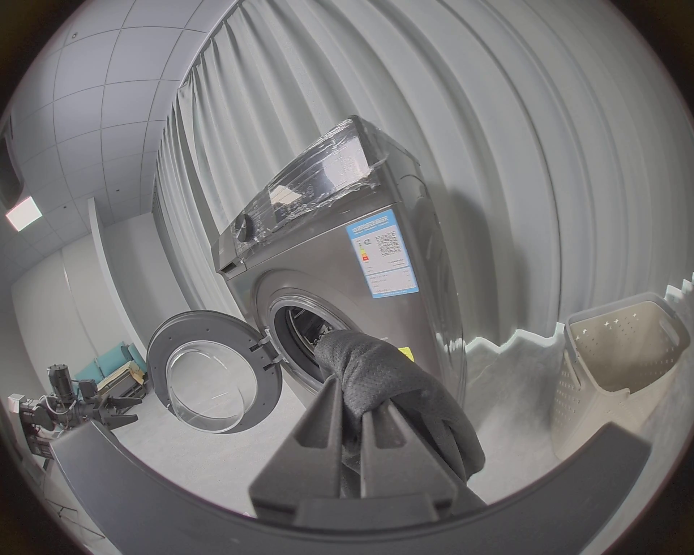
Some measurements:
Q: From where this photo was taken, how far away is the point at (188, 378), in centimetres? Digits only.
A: 42.5
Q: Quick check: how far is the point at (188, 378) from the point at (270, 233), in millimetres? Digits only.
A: 542
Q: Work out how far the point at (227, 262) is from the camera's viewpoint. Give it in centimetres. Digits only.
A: 45.1
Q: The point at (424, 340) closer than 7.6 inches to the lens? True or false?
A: false
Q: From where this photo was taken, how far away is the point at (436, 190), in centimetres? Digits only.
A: 63.5
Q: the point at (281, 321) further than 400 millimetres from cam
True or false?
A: true
